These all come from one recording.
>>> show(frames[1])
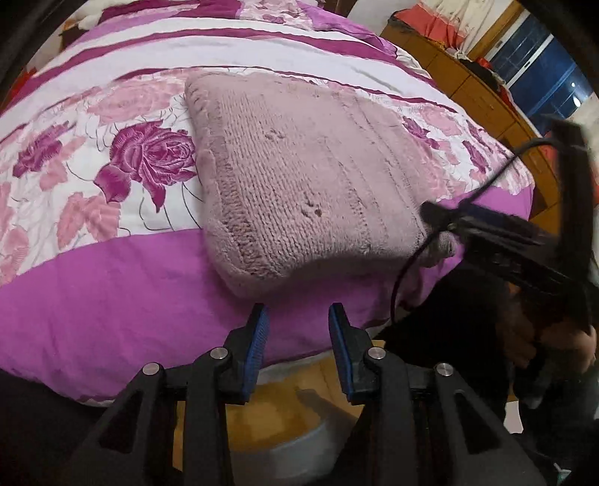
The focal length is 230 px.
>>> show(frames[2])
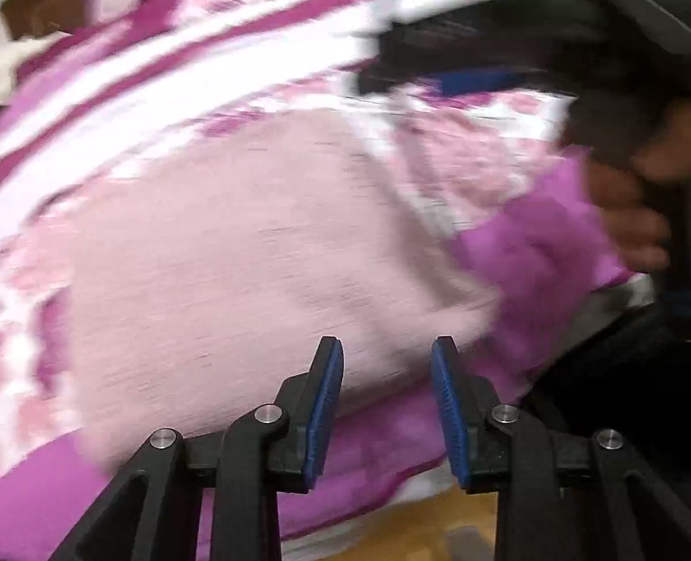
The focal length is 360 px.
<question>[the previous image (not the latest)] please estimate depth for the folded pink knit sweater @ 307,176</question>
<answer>14.4 cm</answer>
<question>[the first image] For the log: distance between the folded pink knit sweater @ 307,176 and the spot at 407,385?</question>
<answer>12.8 cm</answer>
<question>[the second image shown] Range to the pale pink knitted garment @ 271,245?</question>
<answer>19.6 cm</answer>
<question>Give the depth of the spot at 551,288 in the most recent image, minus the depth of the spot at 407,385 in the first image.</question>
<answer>14.2 cm</answer>
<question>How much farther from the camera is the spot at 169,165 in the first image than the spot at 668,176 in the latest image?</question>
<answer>6.9 cm</answer>
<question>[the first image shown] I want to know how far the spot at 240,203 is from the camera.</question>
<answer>12.5 cm</answer>
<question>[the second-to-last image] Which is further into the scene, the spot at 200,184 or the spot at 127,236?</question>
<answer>The spot at 200,184</answer>
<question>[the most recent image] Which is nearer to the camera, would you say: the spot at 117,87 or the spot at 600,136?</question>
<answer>The spot at 600,136</answer>
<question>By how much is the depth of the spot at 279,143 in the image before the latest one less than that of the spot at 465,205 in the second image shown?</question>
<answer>8.5 cm</answer>
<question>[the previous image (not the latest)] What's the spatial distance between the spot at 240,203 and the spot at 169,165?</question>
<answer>8.8 cm</answer>
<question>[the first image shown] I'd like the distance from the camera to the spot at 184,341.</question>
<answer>12.2 cm</answer>
